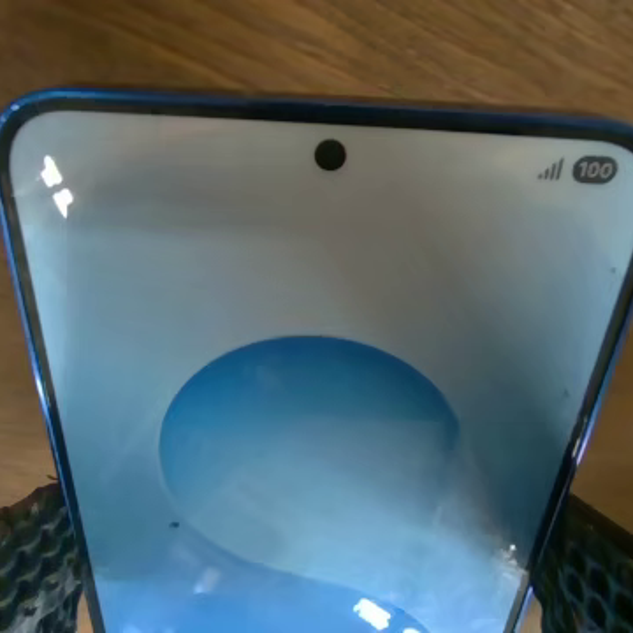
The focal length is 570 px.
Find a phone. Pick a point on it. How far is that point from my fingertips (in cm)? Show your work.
Where the fingertips would meet: at (316, 519), depth ≈ 9.5 cm
Phone: at (329, 278), depth ≈ 7.3 cm
Ahead = object depth - fingertip depth = 7.3 - 9.5 = -2.2 cm
Right of the fingertips ≈ 0.2 cm
Down from the fingertips ≈ -3.9 cm
Distance = √(ahead² + right² + down²) = √((-2.2)² + 0.2² + (-3.9)²) = 4.5 cm
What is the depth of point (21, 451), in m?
0.162
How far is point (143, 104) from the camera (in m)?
0.065
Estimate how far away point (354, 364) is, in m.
0.079
